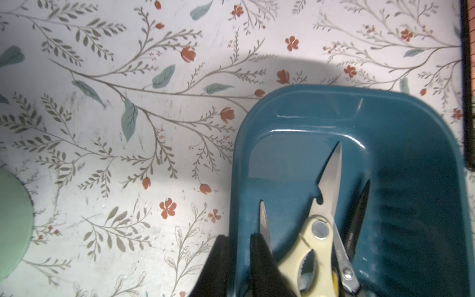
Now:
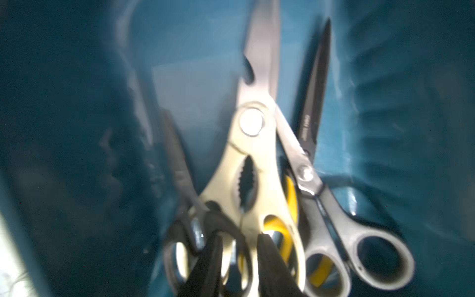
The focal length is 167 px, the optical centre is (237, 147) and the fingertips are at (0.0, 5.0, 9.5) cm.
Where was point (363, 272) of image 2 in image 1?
out of view
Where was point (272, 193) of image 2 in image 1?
[327, 283]
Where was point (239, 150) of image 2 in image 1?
[308, 245]
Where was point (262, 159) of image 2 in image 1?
[323, 256]
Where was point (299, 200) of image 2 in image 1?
[340, 291]
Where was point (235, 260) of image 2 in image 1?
out of view
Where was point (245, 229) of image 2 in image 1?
out of view
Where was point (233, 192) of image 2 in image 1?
[298, 273]
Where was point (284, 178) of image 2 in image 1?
[333, 273]
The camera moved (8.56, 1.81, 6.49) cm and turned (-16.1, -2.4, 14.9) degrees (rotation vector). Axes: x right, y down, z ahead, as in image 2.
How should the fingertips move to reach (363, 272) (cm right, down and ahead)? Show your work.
Match in image 1: out of view, so can't triangulate
Depth by eye ≈ 9.6 cm
Right of the camera ≈ 7.3 cm
Down from the camera ≈ 6.8 cm
From the fingertips = (right, down, depth) - fingertips = (7.3, 6.8, 9.6) - (0.0, 5.0, 9.5) = (7.3, 1.8, 0.1) cm
Between the fingers? no
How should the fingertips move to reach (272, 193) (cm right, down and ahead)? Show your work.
Match in image 1: (327, 283)
Lens distortion: small
With the camera's turn undone = (327, 283) rotated by (16.1, 2.4, -14.9) degrees = (345, 197)
Disparity in x = 345 - 272 = 73 px
Pixels from centre = 345 - 237 = 108 px
Depth = (focal length · move right - pixels from centre · move ahead) / disparity = (167 · 8.56 - 108 · 6.49) / 73 = (1429.52 - 700.92) / 73 = 728.6 / 73 = 10.0 cm
Right of the camera ≈ 2.1 cm
Down from the camera ≈ 2.6 cm
From the fingertips = (right, down, depth) - fingertips = (2.1, 2.6, 10.0) - (0.0, 5.0, 9.5) = (2.1, -2.4, 0.5) cm
Between the fingers? no
